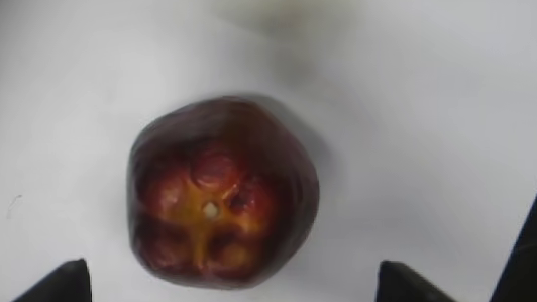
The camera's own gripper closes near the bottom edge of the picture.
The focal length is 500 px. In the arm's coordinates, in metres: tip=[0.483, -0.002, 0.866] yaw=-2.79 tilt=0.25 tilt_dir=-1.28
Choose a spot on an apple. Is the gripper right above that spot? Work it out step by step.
Apple: pixel (220, 190)
Where the gripper would land: (228, 267)
Error right in the image ~ -0.003 m
Error up in the image ~ 0.022 m
Image right, in the arm's axes = (cos(yaw), sin(yaw)) = (cos(-2.79), sin(-2.79)) = (-0.939, -0.344)
Image up, in the arm's axes = (-sin(yaw), cos(yaw)) = (0.344, -0.939)
Move = error right * image right + error up * image up = -0.003 * (-0.939, -0.344) + 0.022 * (0.344, -0.939) = (0.010, -0.020) m
Goal = tip + move = (0.483, -0.002) + (0.010, -0.020) = (0.493, -0.022) m
Distance to move = sqrt(0.010**2 + (-0.020)**2) = 0.022 m
Lined up (within 0.02 m)? 0.022 >= 0.02, so no
